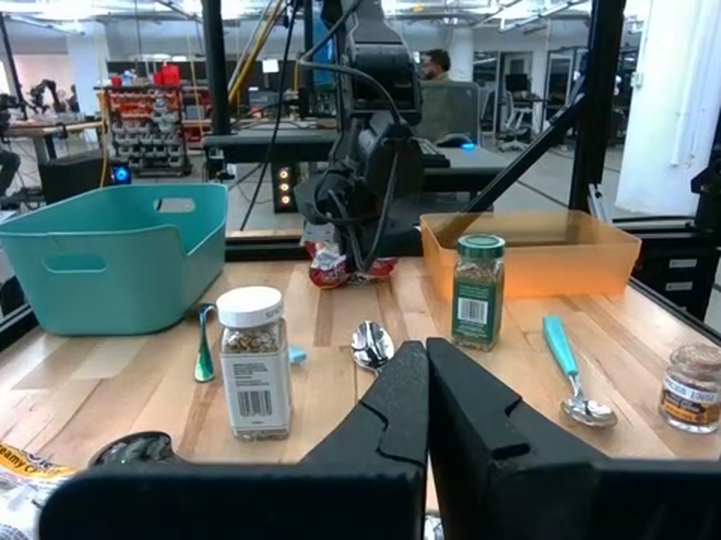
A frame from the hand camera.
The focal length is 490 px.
Operator: How far is the teal handle at pixel (555, 332) located from the spice jar at pixel (254, 347), in cm? A rough figure will do. Reply in plain English.
Robot: About 30 cm, straight-line.
Operator: Check the length of the spice jar at pixel (254, 347). Report lengths in cm. A rough figure will do. Reply in plain English.
Robot: I'd put the spice jar at pixel (254, 347) at 11 cm.
Operator: Depth-wise, which is further back, the spice jar at pixel (254, 347) or the teal handle at pixel (555, 332)? Reply in plain English.
Robot: The teal handle lies farther out.
Operator: Looking at the picture, what's the actual width of the spice jar at pixel (254, 347), in cm? A rough figure will do. Reply in plain English.
Robot: Probably around 5 cm.
